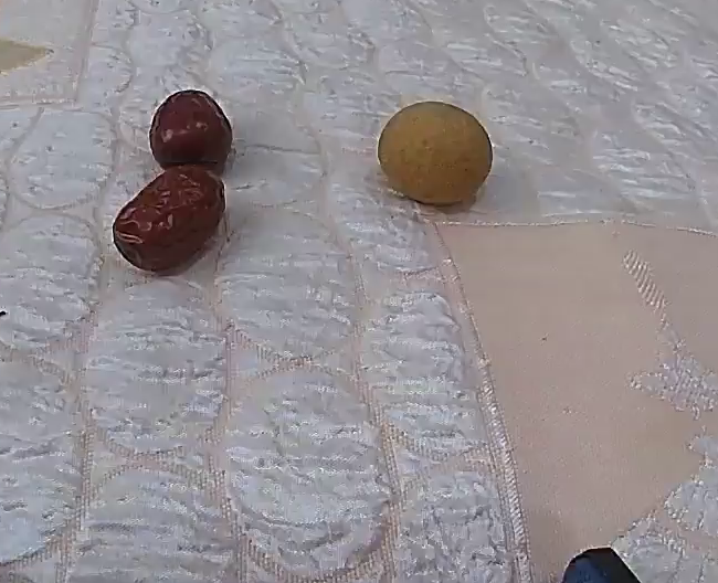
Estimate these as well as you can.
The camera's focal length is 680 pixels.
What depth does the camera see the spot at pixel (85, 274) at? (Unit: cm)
14.9 centimetres

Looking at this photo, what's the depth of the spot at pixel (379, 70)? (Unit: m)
0.222 metres

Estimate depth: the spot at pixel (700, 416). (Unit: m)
0.138 metres

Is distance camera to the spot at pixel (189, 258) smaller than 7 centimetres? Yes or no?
no

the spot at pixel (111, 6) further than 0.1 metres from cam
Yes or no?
yes

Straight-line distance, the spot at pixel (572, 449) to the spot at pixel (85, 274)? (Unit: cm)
11.4 centimetres

